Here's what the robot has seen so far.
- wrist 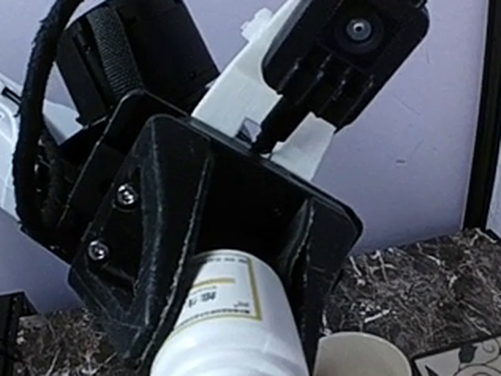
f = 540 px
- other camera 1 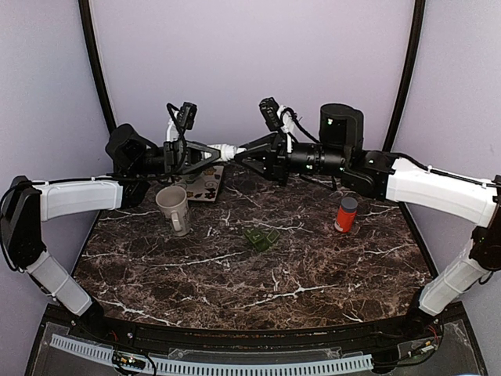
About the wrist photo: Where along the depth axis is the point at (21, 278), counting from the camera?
Somewhere near 71.9 cm.
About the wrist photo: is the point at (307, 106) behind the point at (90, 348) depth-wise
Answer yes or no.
no
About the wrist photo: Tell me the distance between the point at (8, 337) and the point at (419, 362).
I get 50.6 cm.
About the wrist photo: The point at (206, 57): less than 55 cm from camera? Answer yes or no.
yes
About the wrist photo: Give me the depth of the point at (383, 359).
42.1 cm or so.
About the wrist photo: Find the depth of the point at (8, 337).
Depth: 63.4 cm.
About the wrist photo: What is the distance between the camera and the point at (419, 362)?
It's roughly 55.1 cm from the lens.
